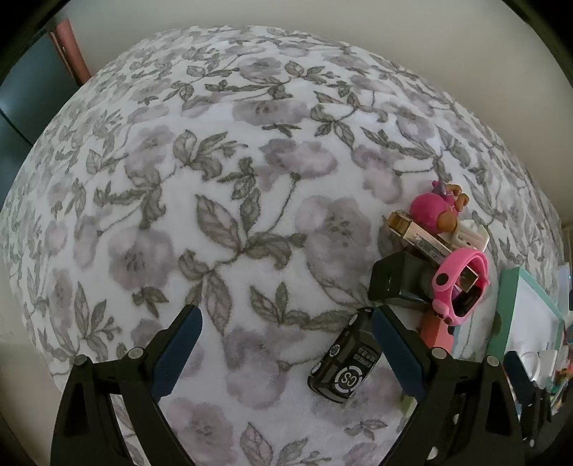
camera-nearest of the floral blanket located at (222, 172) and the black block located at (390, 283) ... black block
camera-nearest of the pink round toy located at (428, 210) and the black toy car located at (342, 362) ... black toy car
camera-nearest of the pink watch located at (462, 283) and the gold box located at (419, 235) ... pink watch
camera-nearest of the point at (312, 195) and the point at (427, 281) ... point at (427, 281)
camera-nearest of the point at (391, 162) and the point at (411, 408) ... point at (411, 408)
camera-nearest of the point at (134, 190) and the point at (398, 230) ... point at (398, 230)
